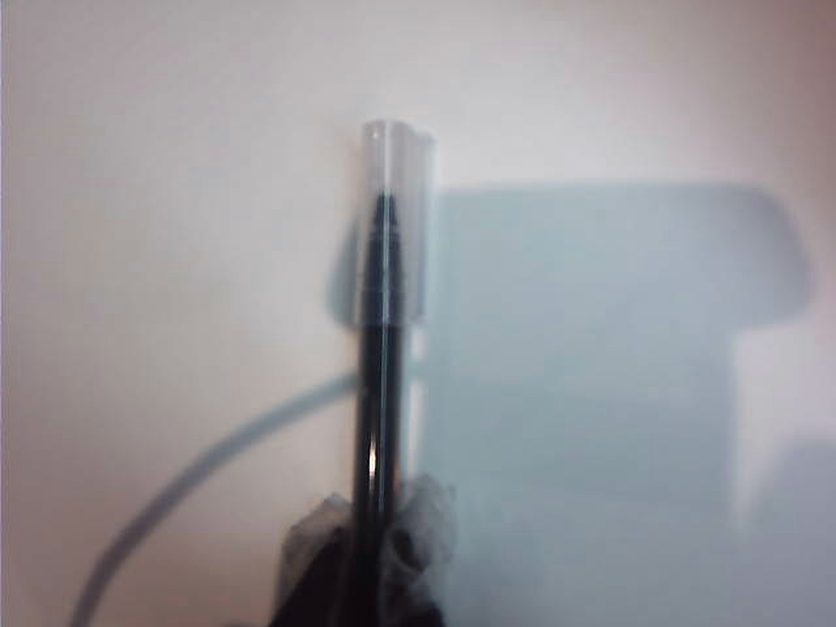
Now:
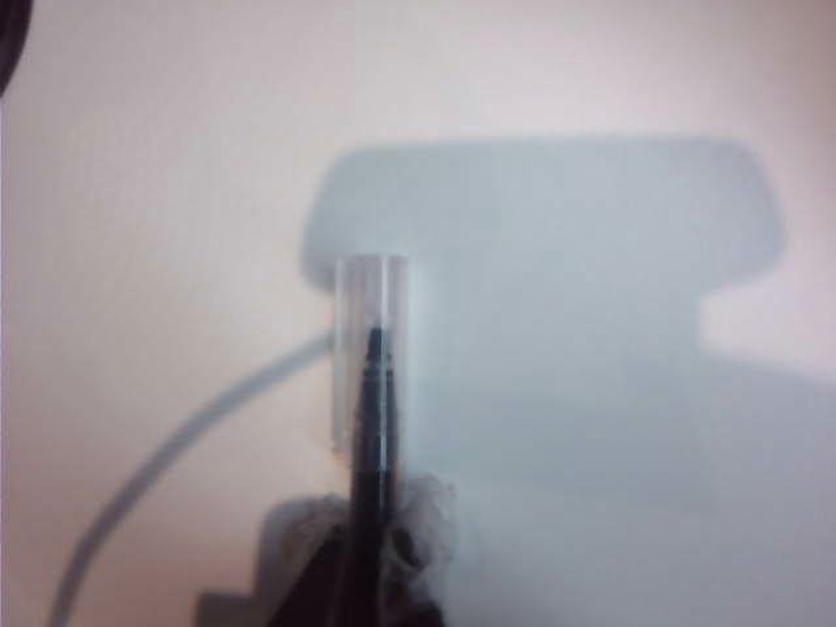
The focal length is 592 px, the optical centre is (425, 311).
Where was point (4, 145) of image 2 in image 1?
out of view
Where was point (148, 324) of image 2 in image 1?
[85, 228]
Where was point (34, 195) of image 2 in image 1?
[12, 112]
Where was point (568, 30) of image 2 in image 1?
[467, 22]
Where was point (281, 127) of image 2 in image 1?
[221, 76]
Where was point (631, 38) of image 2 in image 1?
[517, 34]
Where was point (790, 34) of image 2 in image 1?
[649, 43]
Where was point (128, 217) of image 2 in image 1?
[84, 137]
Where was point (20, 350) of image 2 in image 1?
out of view
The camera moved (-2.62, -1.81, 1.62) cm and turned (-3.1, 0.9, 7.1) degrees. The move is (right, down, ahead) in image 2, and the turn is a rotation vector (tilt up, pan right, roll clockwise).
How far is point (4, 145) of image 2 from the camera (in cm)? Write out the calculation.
Same point in image 1: out of view, so can't triangulate
Estimated depth ≈ 11.8 cm
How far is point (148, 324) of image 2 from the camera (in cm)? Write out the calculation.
Same point in image 1: (85, 228)
Lens distortion: small
With the camera's turn undone = (85, 228) rotated by (3.1, -0.9, -7.1) degrees = (60, 238)
Shift in x = 60 - 148 = -88 px
Pixels from centre = 60 - 425 = -365 px
Depth = (focal length · move right - pixels from centre · move ahead) / shift = (592 · (-2.62) - (-365) · 1.62) / (-88) = (-1551.04 - (-591.3)) / (-88) = -959.74 / (-88) = 10.9 cm
